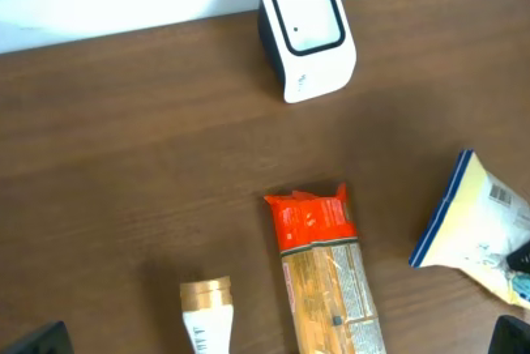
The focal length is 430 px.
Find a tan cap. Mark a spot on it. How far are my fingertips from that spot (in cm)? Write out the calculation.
Where the fingertips would meet: at (281, 343), depth ≈ 9.5 cm
Tan cap: at (206, 294), depth ≈ 38.9 cm
Ahead = object depth - fingertip depth = 38.9 - 9.5 = 29.4 cm
Right of the fingertips ≈ -7.1 cm
Down from the fingertips ≈ 5.9 cm
Total distance = sqrt(ahead^2 + right^2 + down^2) = sqrt(29.4^2 + (-7.1)^2 + 5.9^2) = 30.8 cm
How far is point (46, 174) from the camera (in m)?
0.452
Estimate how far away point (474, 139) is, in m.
0.548
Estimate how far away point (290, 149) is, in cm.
50.3
